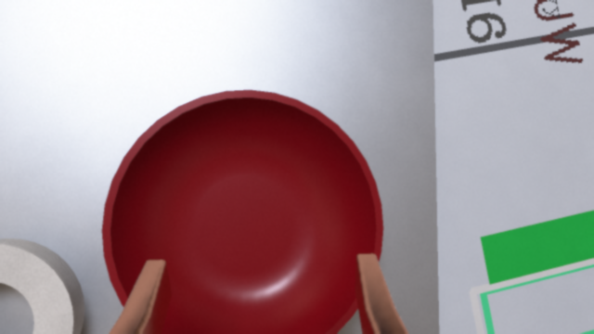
From the fingertips, how would one move along the gripper's axes to arrive at the spot at pixel (245, 116)? Round it. -> Left by 1 centimeter / up by 1 centimeter / forward by 9 centimeters.
Lateral offset, tool tip to the bowl at (245, 215)? Round it. -> Left by 1 centimeter.
What left-right shift would put the TCP in line with the spot at pixel (485, 118)? Round it. -> Right by 10 centimeters.
